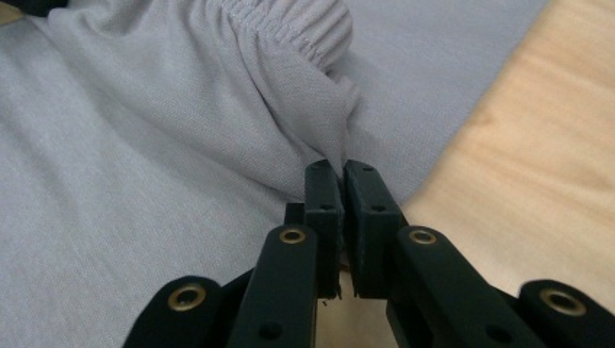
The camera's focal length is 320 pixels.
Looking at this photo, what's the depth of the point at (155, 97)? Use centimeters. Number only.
11.3
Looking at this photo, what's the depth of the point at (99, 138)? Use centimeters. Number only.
11.1
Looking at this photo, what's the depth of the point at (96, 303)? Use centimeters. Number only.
8.5
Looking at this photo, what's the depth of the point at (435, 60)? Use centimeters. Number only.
15.0
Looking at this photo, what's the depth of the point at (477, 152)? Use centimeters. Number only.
12.9
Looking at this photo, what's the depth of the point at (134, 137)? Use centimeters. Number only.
11.1
